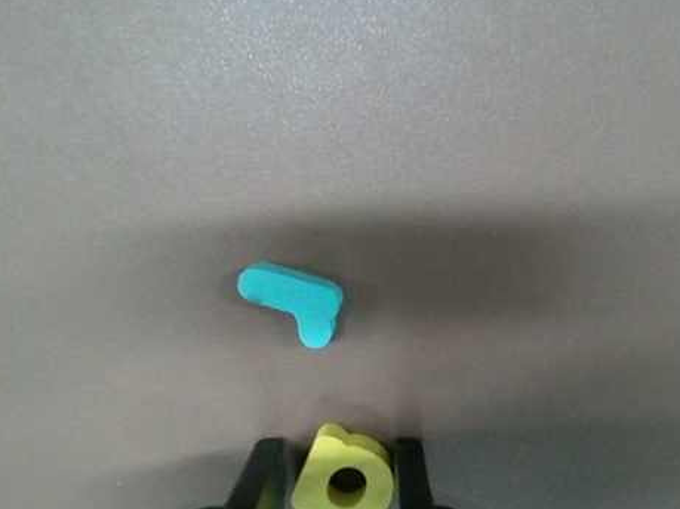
In this image, the depth of the surface at (x=334, y=423) is roughly 15.3 centimeters.
In this image, the depth of the surface at (x=260, y=419) is roughly 15.5 centimeters.
In this image, the depth of the surface at (x=221, y=37) is roughly 13.7 centimeters.
In this image, the depth of the surface at (x=566, y=179) is roughly 13.8 centimeters.
In this image, the depth of the surface at (x=541, y=83) is roughly 13.4 centimeters.
In this image, the depth of the surface at (x=455, y=441) is roughly 15.2 centimeters.
